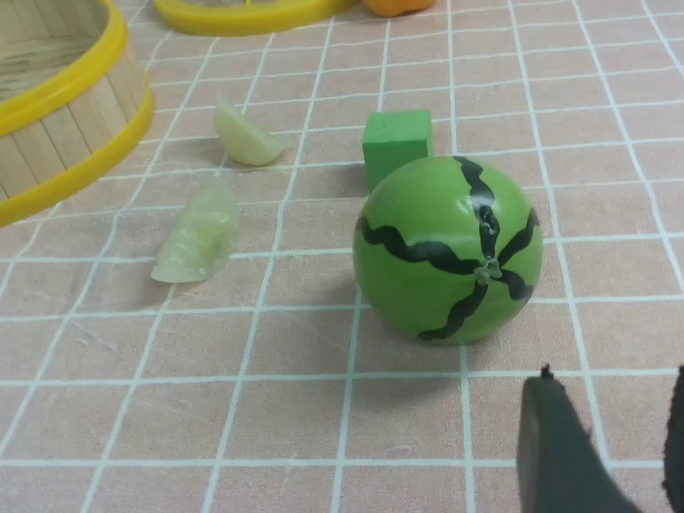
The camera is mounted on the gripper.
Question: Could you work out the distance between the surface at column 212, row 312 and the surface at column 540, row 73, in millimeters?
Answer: approx 294 millimeters

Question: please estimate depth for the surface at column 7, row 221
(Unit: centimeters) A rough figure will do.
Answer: Estimated at 41 centimeters.

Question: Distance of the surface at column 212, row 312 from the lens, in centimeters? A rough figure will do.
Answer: About 33 centimeters.

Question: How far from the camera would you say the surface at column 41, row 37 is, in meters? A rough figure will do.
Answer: Maybe 0.53 meters.

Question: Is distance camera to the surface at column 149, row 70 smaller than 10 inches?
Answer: no

